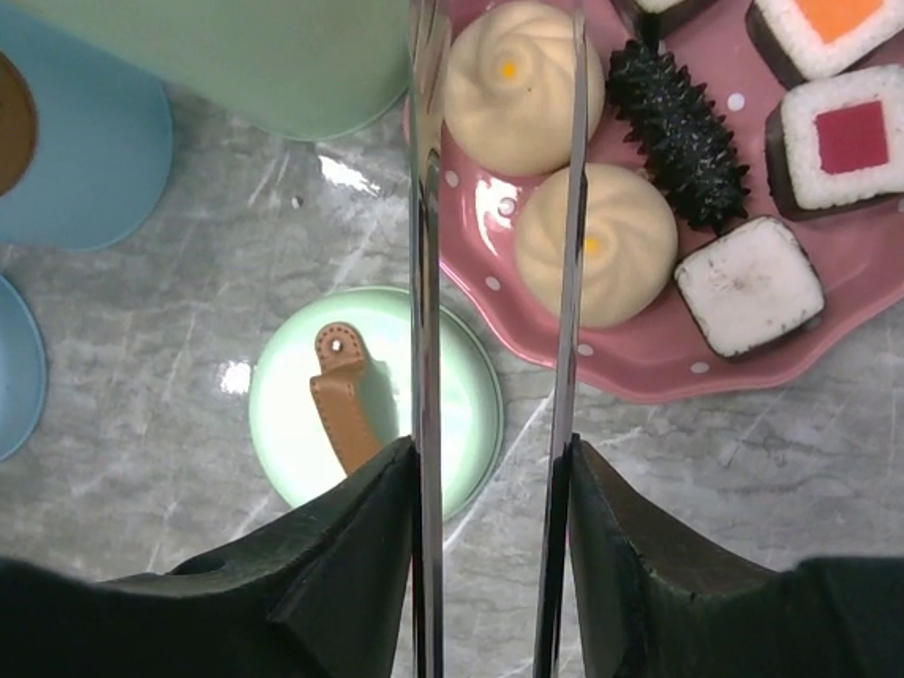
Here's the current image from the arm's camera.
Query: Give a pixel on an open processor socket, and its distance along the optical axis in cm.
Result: no open processor socket in view
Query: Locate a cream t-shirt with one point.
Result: not in the image
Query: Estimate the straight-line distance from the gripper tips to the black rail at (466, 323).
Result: black rail not found
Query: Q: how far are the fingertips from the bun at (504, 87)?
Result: around 12.9 cm
